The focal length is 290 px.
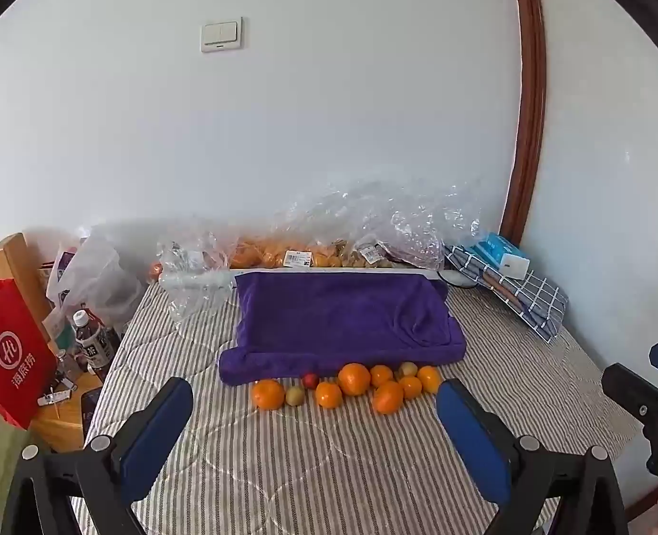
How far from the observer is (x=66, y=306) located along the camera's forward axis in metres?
0.43

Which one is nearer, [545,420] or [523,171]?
[545,420]

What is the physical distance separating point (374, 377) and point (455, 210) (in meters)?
0.36

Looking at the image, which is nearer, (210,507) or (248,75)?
(210,507)

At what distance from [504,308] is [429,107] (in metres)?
0.49

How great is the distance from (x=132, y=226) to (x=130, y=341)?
1.110 feet

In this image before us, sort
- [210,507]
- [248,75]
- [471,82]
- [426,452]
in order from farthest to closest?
[471,82]
[248,75]
[426,452]
[210,507]

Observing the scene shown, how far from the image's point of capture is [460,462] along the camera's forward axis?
0.27 meters

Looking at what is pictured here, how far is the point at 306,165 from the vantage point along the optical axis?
622 mm

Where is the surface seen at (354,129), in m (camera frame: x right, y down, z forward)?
(0.059, -0.310, 0.603)

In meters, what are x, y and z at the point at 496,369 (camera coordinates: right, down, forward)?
(0.275, 0.158, 0.399)

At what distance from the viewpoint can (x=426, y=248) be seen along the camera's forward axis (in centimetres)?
59.6

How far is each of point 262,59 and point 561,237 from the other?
835 millimetres

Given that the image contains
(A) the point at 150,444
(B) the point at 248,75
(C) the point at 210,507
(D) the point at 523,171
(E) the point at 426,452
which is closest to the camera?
(A) the point at 150,444

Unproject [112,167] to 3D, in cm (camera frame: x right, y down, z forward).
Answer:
(-50.1, -25.0, 52.2)

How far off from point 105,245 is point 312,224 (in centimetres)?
47.1

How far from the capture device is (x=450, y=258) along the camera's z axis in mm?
616

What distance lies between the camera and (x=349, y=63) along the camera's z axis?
529mm

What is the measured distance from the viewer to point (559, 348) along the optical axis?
1.457 ft

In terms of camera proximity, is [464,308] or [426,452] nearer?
[426,452]

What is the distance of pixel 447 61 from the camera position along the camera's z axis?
0.55 m

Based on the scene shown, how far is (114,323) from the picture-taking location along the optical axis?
0.52 m

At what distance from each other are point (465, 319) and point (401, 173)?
0.37 metres
